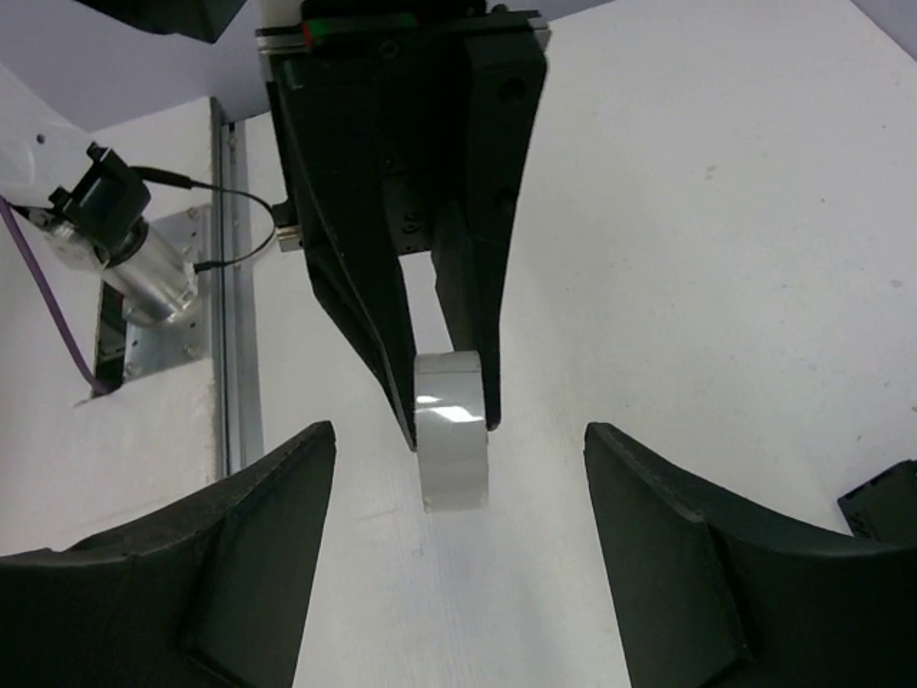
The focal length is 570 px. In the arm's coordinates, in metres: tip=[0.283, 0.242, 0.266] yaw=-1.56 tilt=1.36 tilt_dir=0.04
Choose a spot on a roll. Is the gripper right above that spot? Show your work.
Roll: pixel (452, 446)
Going straight down, the gripper lands at: (526, 576)
Error right in the image ~ -0.003 m
Error up in the image ~ 0.000 m
Image right, in the arm's axes = (cos(yaw), sin(yaw)) = (cos(-1.56), sin(-1.56)) = (0.011, -1.000)
Image up, in the arm's axes = (-sin(yaw), cos(yaw)) = (1.000, 0.011)
Move = error right * image right + error up * image up = -0.003 * (0.011, -1.000) + 0.000 * (1.000, 0.011) = (0.000, 0.003) m
Target = tip + move = (0.283, 0.242) + (0.000, 0.003) = (0.283, 0.245) m
Length of the move = sqrt(0.000**2 + 0.003**2) = 0.003 m
Lined up (within 0.02 m)? 0.003 < 0.02, so yes
